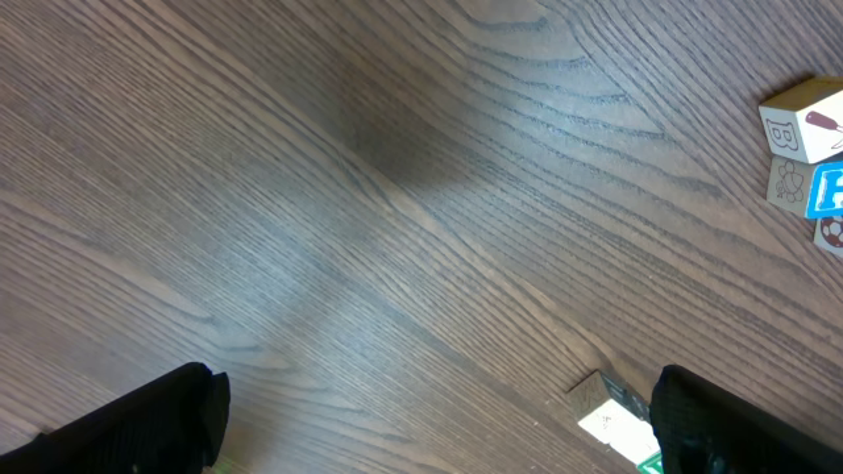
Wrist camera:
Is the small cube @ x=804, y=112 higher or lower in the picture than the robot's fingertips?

higher

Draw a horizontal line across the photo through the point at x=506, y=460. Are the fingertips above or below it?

above

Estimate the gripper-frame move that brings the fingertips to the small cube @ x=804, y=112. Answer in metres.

right: 0.186 metres; up: 0.036 metres; forward: 0.142 metres

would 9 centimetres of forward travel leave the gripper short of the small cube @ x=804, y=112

yep

